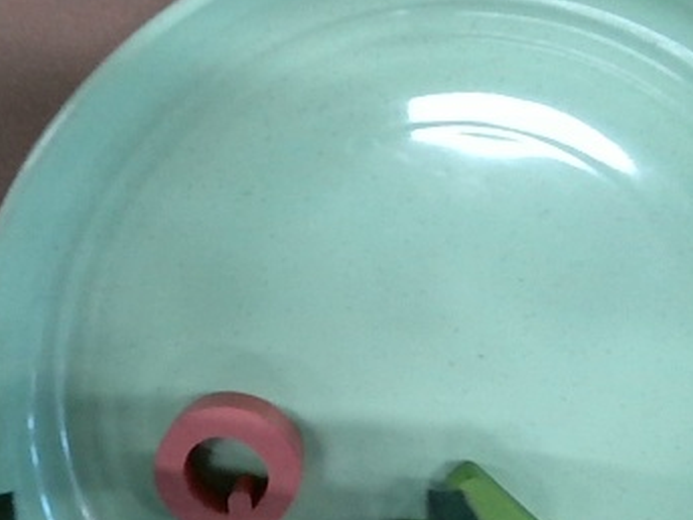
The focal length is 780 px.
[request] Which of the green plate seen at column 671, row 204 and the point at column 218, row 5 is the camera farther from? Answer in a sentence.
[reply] Of the green plate seen at column 671, row 204 and the point at column 218, row 5, the more remote from the camera is the green plate seen at column 671, row 204.
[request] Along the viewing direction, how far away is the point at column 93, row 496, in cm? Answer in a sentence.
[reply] The z-distance from the camera to the point at column 93, row 496 is 17.1 cm.
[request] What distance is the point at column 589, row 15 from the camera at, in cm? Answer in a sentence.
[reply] From the lens, the point at column 589, row 15 is about 15.4 cm away.
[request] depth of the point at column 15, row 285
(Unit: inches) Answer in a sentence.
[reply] The distance between the lens and the point at column 15, row 285 is 5.7 in.
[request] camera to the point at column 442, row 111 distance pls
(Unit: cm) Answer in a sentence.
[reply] The distance from the camera to the point at column 442, row 111 is 16.1 cm.
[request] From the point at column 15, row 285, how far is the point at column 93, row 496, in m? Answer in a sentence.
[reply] The distance of the point at column 15, row 285 from the point at column 93, row 496 is about 0.055 m.
